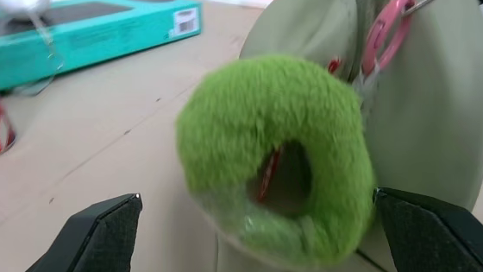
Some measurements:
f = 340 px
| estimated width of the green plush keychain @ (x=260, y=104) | 51 mm |
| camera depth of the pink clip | 103 mm |
